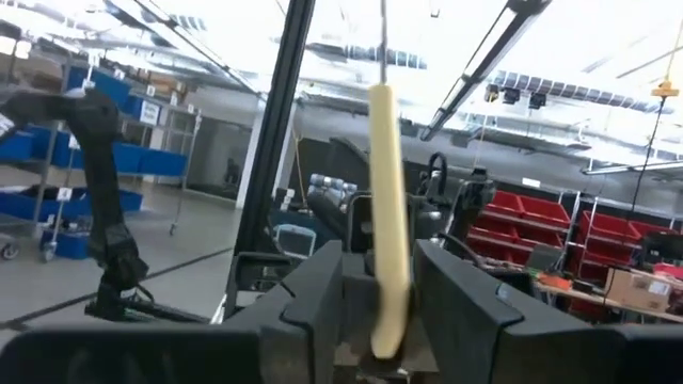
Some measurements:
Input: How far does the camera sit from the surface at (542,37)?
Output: The surface at (542,37) sits about 133.9 in away.
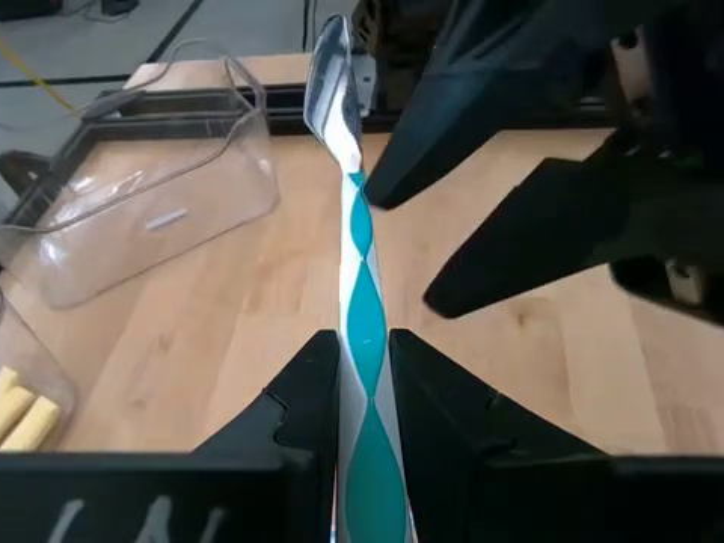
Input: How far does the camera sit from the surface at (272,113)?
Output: The surface at (272,113) sits about 20.2 in away.
